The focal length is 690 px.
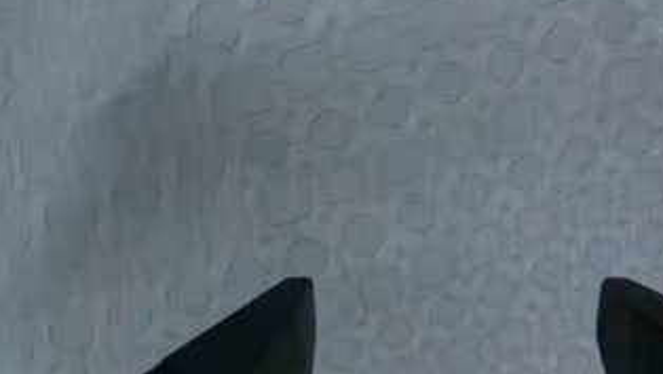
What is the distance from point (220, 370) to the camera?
73 mm

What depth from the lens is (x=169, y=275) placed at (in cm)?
20.0

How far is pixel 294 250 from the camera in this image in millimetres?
195

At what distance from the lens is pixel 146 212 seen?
20.0cm

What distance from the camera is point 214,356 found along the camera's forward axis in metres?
0.08

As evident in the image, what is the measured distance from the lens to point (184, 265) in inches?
7.82

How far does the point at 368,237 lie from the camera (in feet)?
0.63

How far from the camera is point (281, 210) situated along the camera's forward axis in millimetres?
194

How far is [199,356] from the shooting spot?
7.7 centimetres
